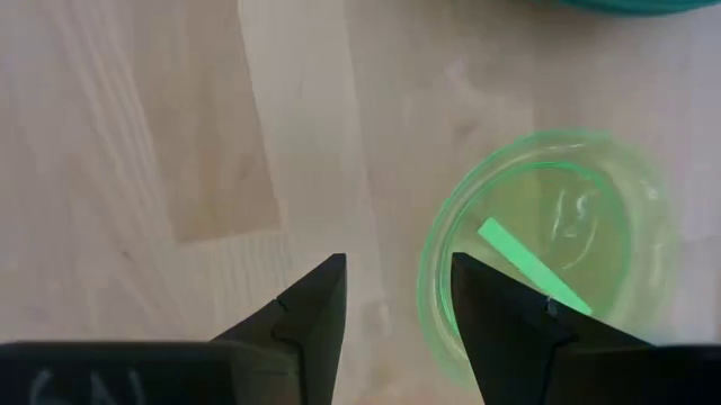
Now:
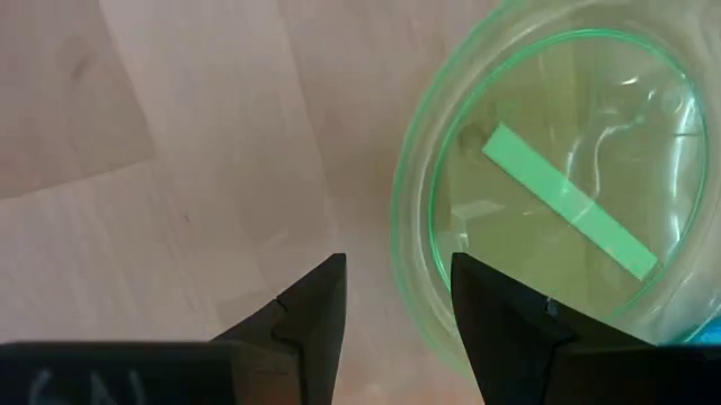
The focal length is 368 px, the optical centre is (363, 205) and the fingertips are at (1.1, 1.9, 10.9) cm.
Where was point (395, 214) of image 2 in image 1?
[422, 268]
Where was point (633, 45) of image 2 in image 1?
[574, 173]
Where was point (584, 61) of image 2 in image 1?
[544, 180]
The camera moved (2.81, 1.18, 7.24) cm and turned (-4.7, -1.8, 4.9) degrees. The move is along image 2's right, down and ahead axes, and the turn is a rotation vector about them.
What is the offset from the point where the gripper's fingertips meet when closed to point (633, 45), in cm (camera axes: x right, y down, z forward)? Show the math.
In image 1: (574, 173)
Lens distortion: small
Without the rotation = (574, 173) rotated by (4.7, 1.8, -4.9) degrees = (588, 122)
Shift in y = 122 - 45 = 77 px
Pixels from centre = 122 - 205 = -83 px
Depth = (focal length * move down - pixels from centre * move ahead) / shift = (368 * 1.18 - (-83) * 7.24) / 77 = (434.24 - (-600.92)) / 77 = 1035.16 / 77 = 13.4 cm
Right of the camera: about 10.0 cm
Down from the camera: about -6.0 cm
From the fingertips = (right, down, depth) - fingertips = (10.0, -6.0, 13.4) - (1.1, 1.9, 10.9) = (8.9, -7.9, 2.5) cm
Would the fingertips close on that exact spot? no
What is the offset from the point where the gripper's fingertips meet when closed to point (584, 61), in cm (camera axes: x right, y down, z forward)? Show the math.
In image 1: (544, 180)
Lens distortion: small
Without the rotation = (544, 180) rotated by (4.7, 1.8, -4.9) degrees = (556, 132)
Shift in y = 132 - 61 = 71 px
Pixels from centre = 132 - 205 = -73 px
Depth = (focal length * move down - pixels from centre * move ahead) / shift = (368 * 1.18 - (-73) * 7.24) / 71 = (434.24 - (-528.52)) / 71 = 962.76 / 71 = 13.6 cm
Right of the camera: about 8.3 cm
Down from the camera: about -5.4 cm
From the fingertips = (right, down, depth) - fingertips = (8.3, -5.4, 13.6) - (1.1, 1.9, 10.9) = (7.2, -7.3, 2.7) cm
Would the fingertips close on that exact spot? no
